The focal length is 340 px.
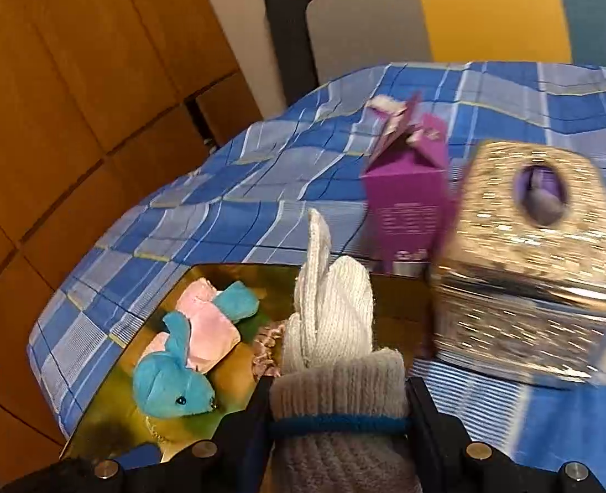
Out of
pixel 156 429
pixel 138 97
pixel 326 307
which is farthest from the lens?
pixel 138 97

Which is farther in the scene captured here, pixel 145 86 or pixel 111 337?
pixel 145 86

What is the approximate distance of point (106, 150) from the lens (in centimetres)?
93.8

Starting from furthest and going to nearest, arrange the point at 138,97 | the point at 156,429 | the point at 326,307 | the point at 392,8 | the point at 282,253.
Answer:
the point at 138,97 → the point at 392,8 → the point at 282,253 → the point at 156,429 → the point at 326,307

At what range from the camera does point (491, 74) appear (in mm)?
583

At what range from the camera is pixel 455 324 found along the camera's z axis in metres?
0.184

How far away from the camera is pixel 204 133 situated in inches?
50.34

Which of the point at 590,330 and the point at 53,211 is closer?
the point at 590,330

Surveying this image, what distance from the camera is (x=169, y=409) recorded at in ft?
0.795

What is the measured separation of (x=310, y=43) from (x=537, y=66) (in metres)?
0.711

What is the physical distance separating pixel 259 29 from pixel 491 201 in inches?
56.04

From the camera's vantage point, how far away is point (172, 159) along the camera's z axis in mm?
1166

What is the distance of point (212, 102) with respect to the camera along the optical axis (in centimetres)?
126.4

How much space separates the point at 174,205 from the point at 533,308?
2.383 ft

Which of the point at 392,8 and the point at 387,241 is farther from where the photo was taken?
the point at 392,8

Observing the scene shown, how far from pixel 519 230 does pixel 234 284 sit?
0.250 m

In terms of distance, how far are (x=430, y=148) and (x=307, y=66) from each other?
1036 millimetres

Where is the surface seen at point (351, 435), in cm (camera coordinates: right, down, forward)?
(1.3, 5.3, 8.4)

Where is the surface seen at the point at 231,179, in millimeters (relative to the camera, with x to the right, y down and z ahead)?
(-150, -143, 701)

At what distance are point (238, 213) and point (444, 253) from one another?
15.76 inches

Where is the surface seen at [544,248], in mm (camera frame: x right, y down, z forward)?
(125, -3, 146)

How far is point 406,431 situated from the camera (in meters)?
0.085

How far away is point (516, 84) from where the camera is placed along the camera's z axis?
55.7 centimetres
